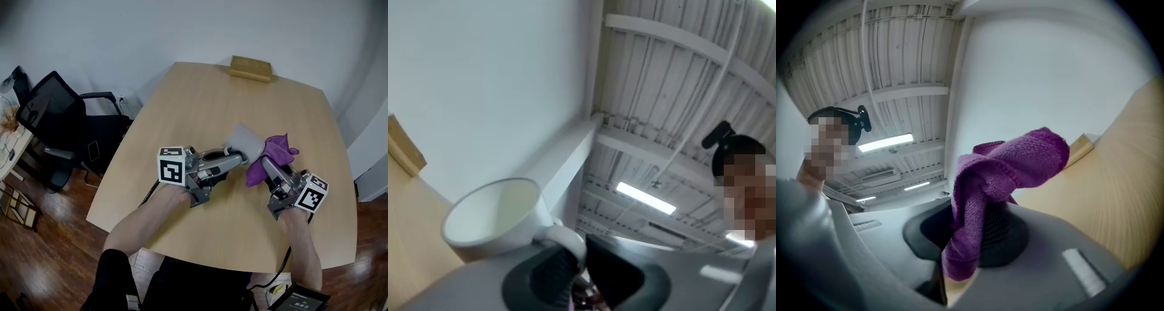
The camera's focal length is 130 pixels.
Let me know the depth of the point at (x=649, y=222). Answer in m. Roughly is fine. 3.3 m.
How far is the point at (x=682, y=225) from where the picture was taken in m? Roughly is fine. 2.9 m.
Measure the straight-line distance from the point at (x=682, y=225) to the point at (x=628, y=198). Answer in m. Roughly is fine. 1.8 m.
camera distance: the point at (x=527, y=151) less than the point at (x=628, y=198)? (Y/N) Y.
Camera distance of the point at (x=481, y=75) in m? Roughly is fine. 0.6 m.
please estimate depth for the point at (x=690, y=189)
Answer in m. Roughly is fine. 2.3 m.
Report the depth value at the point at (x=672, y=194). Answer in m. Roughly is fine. 2.6 m.
